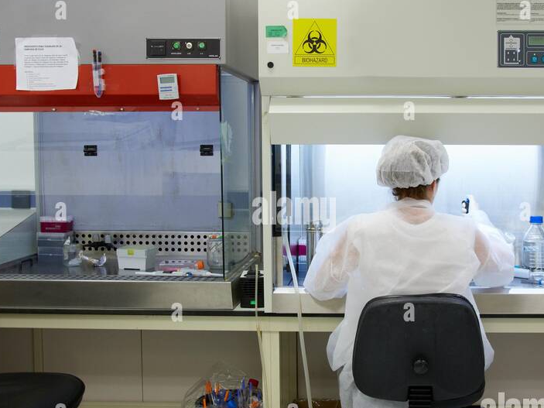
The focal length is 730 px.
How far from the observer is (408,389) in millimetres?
1971

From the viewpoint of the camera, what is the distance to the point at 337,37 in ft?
7.50

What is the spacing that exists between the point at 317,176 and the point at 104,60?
0.82 m

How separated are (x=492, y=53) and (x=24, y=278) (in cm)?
170

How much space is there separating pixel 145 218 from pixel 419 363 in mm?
1286

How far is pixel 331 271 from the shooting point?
2248 millimetres

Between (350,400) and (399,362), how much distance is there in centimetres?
37

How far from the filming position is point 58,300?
242 centimetres

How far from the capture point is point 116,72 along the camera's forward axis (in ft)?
8.03

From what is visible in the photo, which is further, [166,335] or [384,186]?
[166,335]

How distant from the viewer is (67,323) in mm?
2416

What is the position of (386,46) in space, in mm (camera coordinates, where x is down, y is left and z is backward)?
(-486, -356, -2278)

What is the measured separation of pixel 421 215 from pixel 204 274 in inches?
31.1

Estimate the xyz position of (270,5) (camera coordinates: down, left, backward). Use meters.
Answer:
(-0.61, 0.00, -2.30)

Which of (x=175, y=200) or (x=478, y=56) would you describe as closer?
(x=478, y=56)

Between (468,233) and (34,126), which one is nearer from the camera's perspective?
(468,233)

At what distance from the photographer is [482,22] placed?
89.2 inches

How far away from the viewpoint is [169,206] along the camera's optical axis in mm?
2760

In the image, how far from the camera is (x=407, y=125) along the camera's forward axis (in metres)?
2.32

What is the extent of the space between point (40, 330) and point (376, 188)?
1.45 meters

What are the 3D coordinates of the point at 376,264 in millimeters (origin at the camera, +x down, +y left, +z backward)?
(178, -308, -2121)
